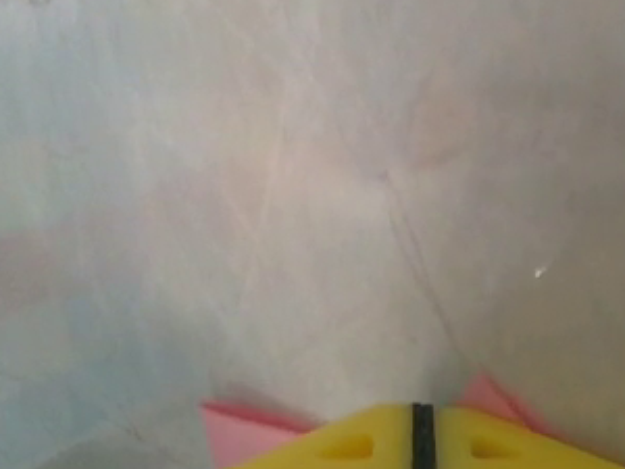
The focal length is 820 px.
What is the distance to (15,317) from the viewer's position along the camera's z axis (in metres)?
0.192

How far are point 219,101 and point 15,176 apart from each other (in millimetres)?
75

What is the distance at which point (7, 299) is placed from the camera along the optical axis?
0.192 metres

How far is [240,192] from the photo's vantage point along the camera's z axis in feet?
0.361

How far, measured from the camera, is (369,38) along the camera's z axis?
0.083 m

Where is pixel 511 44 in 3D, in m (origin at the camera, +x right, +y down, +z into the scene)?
(0.018, -0.017, 0.070)

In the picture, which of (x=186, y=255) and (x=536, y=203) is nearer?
(x=536, y=203)

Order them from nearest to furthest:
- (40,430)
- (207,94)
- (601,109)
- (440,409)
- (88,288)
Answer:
(601,109) < (440,409) < (207,94) < (88,288) < (40,430)

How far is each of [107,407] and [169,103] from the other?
0.243ft

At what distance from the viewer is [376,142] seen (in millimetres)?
88

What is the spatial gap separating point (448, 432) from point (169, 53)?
6.3 centimetres

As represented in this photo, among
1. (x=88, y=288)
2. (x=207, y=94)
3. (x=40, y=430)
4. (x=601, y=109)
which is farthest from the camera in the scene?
(x=40, y=430)

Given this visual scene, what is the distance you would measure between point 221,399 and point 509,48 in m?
0.080

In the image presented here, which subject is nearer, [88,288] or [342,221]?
[342,221]

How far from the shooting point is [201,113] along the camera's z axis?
0.365 feet

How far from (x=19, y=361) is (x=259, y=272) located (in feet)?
0.347

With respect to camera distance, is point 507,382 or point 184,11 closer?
point 507,382

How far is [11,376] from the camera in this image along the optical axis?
0.205 m

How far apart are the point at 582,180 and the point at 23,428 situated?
0.570 ft

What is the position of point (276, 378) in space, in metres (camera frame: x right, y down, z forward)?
(-0.005, 0.020, 0.118)

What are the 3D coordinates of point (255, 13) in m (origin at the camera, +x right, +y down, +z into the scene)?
(-0.007, -0.026, 0.096)

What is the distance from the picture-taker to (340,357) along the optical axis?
0.343 ft

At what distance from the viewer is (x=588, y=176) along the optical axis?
0.226ft
